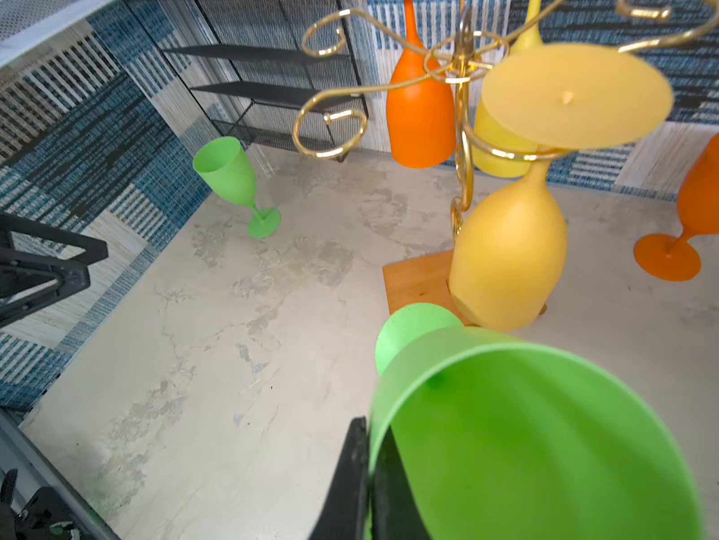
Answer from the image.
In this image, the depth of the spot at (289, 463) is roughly 40cm.
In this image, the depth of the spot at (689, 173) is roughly 33cm.
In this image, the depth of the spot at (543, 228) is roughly 18cm.
